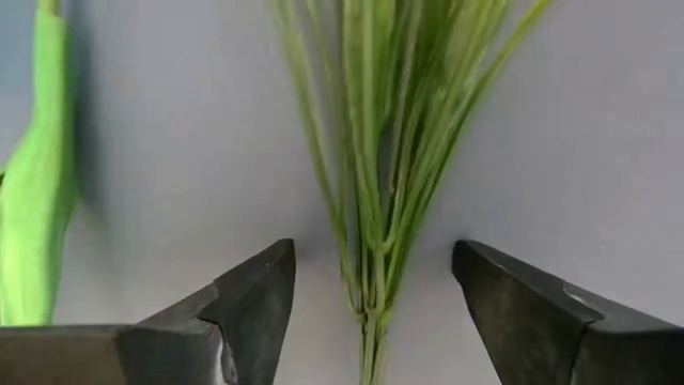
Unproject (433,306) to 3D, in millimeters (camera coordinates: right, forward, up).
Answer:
(29, 112, -36)

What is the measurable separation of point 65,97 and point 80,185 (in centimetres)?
2.8

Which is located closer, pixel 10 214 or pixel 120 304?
pixel 10 214

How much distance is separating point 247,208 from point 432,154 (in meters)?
0.06

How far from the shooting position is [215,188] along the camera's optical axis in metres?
0.11

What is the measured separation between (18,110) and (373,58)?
0.362 feet

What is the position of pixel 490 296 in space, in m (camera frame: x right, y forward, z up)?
(0.036, 0.087, -0.025)

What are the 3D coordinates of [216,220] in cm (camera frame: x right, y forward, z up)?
(-4.1, 11.1, -0.8)

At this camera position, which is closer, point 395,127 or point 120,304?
point 395,127

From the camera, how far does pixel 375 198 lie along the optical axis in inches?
3.96

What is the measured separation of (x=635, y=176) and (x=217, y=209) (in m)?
0.12

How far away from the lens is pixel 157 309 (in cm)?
12.1

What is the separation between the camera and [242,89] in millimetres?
99

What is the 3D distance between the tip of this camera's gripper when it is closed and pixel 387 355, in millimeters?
37

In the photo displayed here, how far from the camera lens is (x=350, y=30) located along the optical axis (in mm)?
91

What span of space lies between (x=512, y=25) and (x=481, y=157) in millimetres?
35

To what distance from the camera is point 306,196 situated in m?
0.11

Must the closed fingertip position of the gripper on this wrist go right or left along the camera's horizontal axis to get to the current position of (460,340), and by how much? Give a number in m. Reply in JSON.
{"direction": "right", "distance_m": 0.028}

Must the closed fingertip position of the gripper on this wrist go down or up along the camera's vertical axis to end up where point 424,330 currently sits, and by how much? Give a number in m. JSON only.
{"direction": "down", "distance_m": 0.026}

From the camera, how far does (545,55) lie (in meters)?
0.09

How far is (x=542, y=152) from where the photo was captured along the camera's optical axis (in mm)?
97

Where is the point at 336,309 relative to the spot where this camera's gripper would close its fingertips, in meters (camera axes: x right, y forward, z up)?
(-0.013, 0.006, -0.019)

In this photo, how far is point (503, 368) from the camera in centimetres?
8.2

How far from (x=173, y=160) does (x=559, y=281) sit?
0.357 feet
